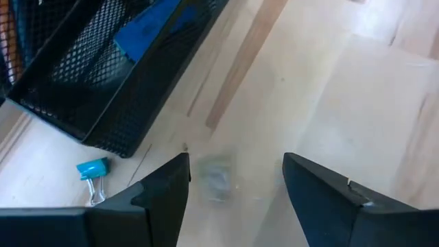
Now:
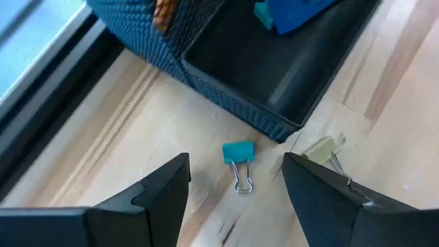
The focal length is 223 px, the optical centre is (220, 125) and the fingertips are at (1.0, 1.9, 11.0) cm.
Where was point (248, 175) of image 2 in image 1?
[101, 188]
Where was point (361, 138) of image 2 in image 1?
[201, 145]
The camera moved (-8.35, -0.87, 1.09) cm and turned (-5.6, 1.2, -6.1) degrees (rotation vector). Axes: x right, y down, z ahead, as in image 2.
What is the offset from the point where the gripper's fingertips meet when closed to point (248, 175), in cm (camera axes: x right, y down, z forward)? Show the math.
In image 1: (101, 188)
Lens distortion: small
With the camera's turn undone = (101, 188) rotated by (5.6, -1.2, 6.1) degrees = (93, 153)
Shift in x = 93 - 248 = -155 px
Pixels from centre = 93 - 220 = -127 px
Depth = (focal length × move right - pixels from centre × move ahead) / shift = (223 × (-8.35) - (-127) × 1.09) / (-155) = (-1862.05 - (-138.43)) / (-155) = -1723.62 / (-155) = 11.1 cm
Right of the camera = (x - centre x) × depth / focal length = (248 - 220) × 11.1 / 223 = 1.4 cm
Down from the camera = (y - centre y) × depth / focal length = (175 - 125) × 11.1 / 223 = 2.5 cm
From the fingertips = (right, down, depth) - fingertips = (1.4, 2.5, 11.1) - (1.0, 1.9, 11.0) = (0.4, 0.6, 0.1) cm
Would the fingertips close on that exact spot? yes
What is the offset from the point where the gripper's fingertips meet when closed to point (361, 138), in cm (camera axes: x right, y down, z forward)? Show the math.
In image 1: (201, 145)
Lens distortion: small
With the camera's turn undone = (201, 145) rotated by (5.6, -1.2, 6.1) degrees = (196, 121)
Shift in x = 196 - 361 = -165 px
Pixels from centre = 196 - 220 = -24 px
Depth = (focal length × move right - pixels from centre × move ahead) / shift = (223 × (-8.35) - (-24) × 1.09) / (-165) = (-1862.05 - (-26.16)) / (-165) = -1835.89 / (-165) = 11.1 cm
Right of the camera = (x - centre x) × depth / focal length = (361 - 220) × 11.1 / 223 = 7.0 cm
Down from the camera = (y - centre y) × depth / focal length = (138 - 125) × 11.1 / 223 = 0.6 cm
From the fingertips = (right, down, depth) - fingertips = (7.0, 0.6, 11.1) - (1.0, 1.9, 11.0) = (6.0, -1.3, 0.1) cm
Would the fingertips close on that exact spot? no
